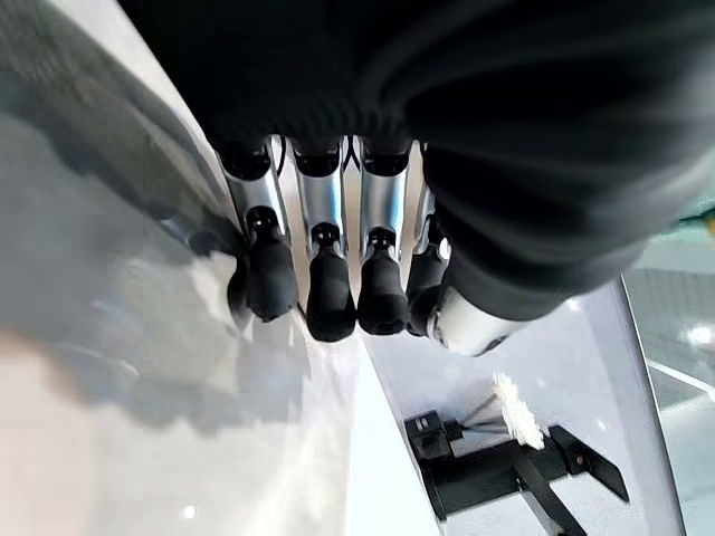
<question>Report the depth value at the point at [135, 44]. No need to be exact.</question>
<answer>11 cm, roughly.</answer>
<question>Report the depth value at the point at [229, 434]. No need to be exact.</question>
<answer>10 cm, roughly.</answer>
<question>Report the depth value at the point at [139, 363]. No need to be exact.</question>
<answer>7 cm, roughly.</answer>
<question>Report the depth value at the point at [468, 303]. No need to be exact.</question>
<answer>9 cm, roughly.</answer>
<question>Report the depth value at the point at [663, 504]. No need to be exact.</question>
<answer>55 cm, roughly.</answer>
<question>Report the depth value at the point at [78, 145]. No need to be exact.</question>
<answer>7 cm, roughly.</answer>
